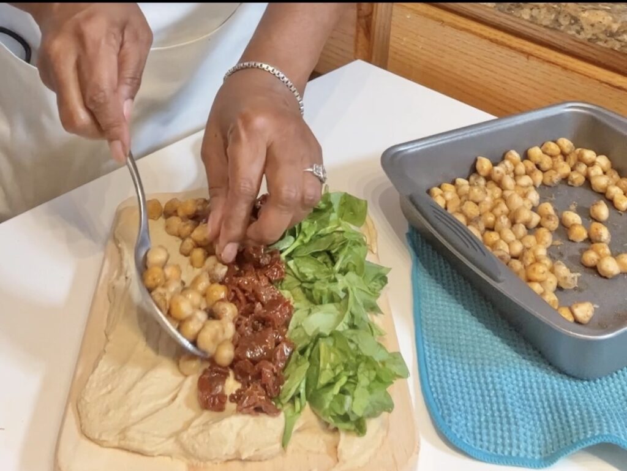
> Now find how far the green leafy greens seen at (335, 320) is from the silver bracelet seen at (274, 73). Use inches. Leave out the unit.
7.4
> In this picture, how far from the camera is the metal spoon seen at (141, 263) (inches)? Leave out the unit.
29.8
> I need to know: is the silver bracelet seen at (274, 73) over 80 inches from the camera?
no
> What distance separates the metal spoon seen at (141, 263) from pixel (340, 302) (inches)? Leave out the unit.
5.8
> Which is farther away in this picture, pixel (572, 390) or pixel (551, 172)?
pixel (551, 172)
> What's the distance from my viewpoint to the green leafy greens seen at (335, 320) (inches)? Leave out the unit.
29.0
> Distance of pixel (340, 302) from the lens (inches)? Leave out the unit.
29.5
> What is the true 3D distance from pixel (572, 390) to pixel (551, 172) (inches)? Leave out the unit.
9.3
